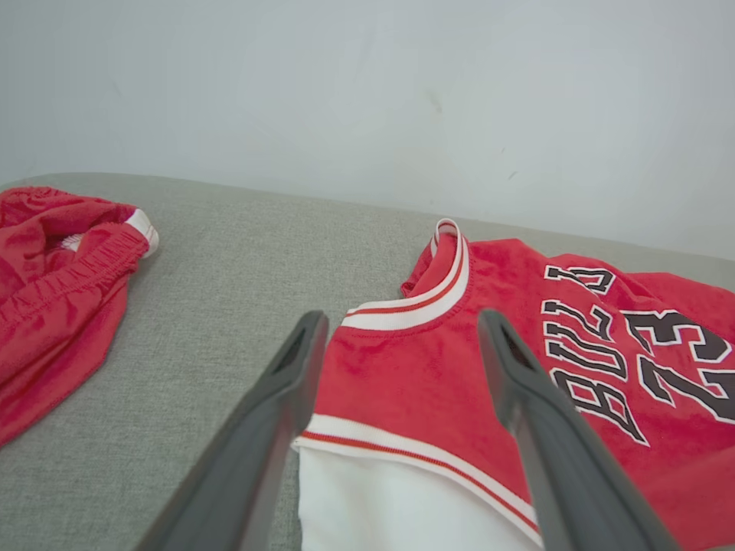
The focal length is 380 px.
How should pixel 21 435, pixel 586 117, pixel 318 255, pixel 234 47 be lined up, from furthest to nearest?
pixel 586 117 → pixel 234 47 → pixel 318 255 → pixel 21 435

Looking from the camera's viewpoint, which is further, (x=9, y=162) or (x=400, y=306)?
(x=9, y=162)

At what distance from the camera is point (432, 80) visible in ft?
1.712

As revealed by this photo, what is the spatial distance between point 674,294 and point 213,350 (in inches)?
13.79

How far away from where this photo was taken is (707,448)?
0.201 metres

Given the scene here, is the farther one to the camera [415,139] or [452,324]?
[415,139]

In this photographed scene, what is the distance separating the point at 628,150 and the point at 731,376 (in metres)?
0.495

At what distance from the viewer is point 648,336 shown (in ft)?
0.847

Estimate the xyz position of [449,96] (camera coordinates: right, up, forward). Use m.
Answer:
(0.119, 0.257, 0.534)

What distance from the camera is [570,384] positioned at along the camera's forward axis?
20.9cm

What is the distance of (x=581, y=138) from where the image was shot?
0.577 m

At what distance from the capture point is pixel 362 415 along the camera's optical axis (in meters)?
0.188

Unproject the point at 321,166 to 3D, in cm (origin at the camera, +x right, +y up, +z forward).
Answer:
(-6.9, 16.6, 58.3)

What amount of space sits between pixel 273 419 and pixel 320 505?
11.2 centimetres

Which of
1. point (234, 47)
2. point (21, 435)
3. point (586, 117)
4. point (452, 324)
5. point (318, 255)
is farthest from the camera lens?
point (586, 117)

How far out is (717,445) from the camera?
7.92 inches

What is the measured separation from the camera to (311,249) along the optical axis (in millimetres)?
311

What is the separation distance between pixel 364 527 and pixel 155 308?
174 mm

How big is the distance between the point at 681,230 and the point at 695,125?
0.696ft

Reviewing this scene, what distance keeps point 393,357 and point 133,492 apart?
136 millimetres

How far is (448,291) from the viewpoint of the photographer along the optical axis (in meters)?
0.244

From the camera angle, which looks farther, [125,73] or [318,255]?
[125,73]

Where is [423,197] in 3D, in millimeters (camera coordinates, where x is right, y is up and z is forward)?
(94, 130, 621)
